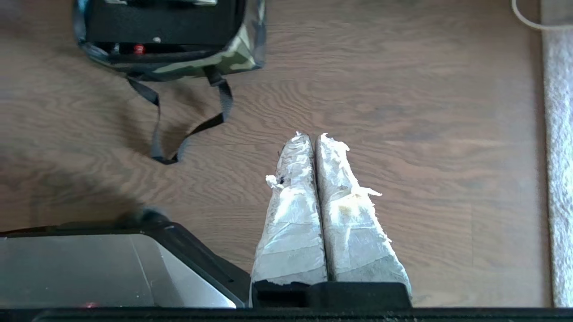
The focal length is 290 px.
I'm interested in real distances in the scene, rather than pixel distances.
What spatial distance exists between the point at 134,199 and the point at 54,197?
196mm

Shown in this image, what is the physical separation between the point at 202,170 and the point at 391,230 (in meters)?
0.418

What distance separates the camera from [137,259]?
376 millimetres

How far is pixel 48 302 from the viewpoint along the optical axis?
1.291 feet

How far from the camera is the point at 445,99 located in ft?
1.927

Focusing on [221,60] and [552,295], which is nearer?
[221,60]

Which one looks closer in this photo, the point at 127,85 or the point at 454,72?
the point at 454,72

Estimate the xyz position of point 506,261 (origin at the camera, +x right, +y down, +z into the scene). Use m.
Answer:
(0.442, 0.199, 0.581)

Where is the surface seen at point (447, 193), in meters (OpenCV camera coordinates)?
(0.325, 0.061, 0.585)

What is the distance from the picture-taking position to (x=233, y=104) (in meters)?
0.625

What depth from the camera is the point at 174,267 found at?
37.4 cm

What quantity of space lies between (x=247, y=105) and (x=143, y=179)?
284mm

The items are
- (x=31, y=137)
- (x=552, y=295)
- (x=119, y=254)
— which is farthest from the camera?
(x=31, y=137)

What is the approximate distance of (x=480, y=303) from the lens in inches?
22.75

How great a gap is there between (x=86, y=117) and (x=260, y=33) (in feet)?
1.450

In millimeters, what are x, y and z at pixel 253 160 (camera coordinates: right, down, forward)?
(-74, -6, 621)

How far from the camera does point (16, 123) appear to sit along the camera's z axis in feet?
2.207

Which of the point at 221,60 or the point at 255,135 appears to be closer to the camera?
the point at 221,60

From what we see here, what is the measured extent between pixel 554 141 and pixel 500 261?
0.862 feet

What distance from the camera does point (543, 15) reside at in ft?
1.868

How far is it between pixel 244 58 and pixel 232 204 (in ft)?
0.981

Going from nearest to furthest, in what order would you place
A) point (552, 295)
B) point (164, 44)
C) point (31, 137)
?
point (164, 44) → point (552, 295) → point (31, 137)

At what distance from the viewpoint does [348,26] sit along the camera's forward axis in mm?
607
